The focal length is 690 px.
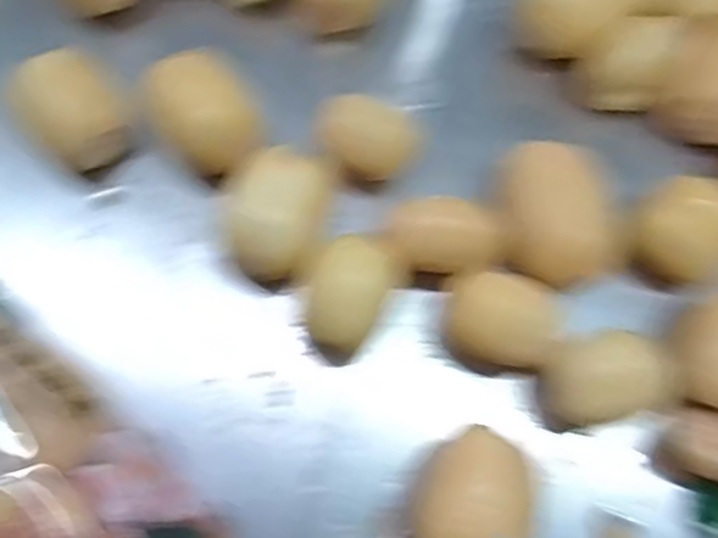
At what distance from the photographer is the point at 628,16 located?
61.4 cm

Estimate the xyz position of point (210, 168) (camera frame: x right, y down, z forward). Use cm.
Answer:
(-12.0, -7.8, 53.7)

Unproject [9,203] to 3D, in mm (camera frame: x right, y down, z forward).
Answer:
(-295, -54, 544)

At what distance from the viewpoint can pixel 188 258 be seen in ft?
1.793

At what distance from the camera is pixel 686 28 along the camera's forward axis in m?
0.614

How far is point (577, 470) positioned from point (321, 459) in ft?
0.638

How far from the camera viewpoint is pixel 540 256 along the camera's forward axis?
52.7 centimetres

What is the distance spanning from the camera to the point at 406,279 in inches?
20.68

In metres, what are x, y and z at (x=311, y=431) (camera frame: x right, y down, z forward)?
(-0.039, 0.122, 0.509)

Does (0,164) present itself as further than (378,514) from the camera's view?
Yes

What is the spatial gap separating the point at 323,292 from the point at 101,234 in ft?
0.635

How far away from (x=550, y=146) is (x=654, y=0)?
0.146 metres

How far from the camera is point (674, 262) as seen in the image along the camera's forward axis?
566 millimetres

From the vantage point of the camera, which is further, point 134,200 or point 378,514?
point 134,200

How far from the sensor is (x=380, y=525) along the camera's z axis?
1.625 feet

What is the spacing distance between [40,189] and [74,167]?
3.6 centimetres

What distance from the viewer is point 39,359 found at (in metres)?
0.431

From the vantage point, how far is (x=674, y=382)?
519 mm

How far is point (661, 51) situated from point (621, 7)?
47 millimetres

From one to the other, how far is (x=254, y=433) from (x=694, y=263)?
0.349 metres
